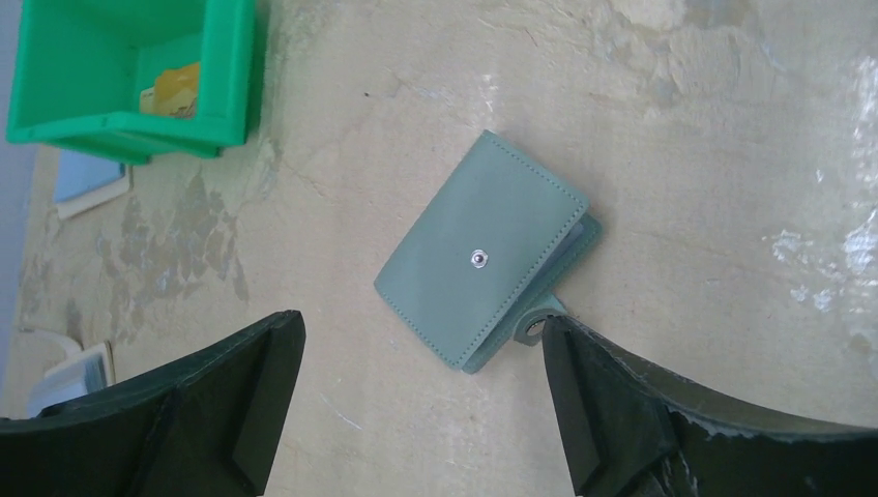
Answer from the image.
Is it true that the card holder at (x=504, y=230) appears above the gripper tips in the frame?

yes

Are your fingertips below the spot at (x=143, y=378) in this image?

no

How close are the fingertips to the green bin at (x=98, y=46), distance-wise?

roughly 16.0 in

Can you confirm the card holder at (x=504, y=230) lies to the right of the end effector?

yes

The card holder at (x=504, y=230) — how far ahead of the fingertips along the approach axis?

roughly 2.7 in

